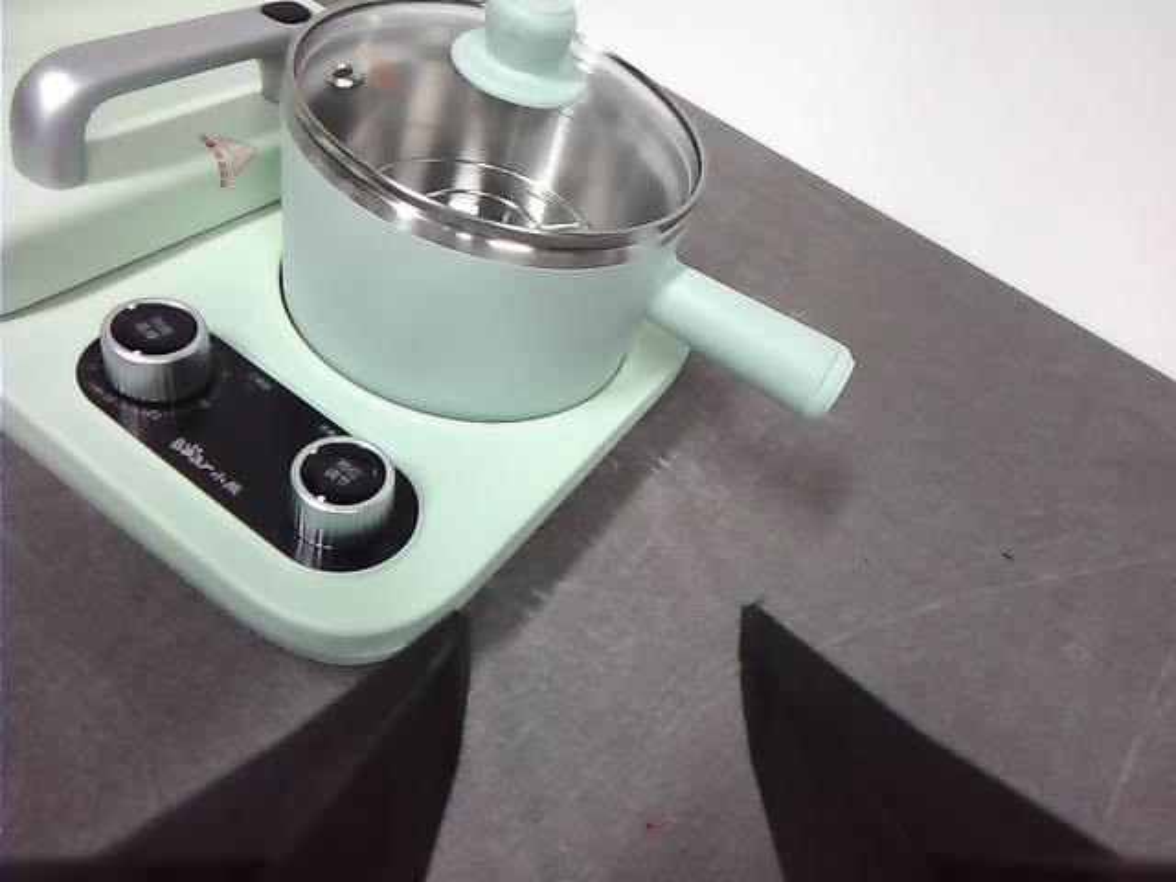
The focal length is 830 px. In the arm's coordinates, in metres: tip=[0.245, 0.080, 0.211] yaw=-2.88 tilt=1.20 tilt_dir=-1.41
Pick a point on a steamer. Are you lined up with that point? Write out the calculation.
Steamer: at (462, 315)
Spot straight below the gripper: below the image
Error right in the image ≈ -0.033 m
Error up in the image ≈ 0.168 m
Image right, in the arm's axes = (cos(yaw), sin(yaw)) = (cos(-2.88), sin(-2.88)) = (-0.966, -0.259)
Image up, in the arm's axes = (-sin(yaw), cos(yaw)) = (0.259, -0.966)
Move = error right * image right + error up * image up = -0.033 * (-0.966, -0.259) + 0.168 * (0.259, -0.966) = (0.075, -0.154) m
Goal = tip + move = (0.245, 0.080) + (0.075, -0.154) = (0.320, -0.074) m
Length of the move = sqrt(0.075^2 + (-0.154)^2) = 0.171 m
Lined up (within 0.02 m)? 0.171 >= 0.02, so no
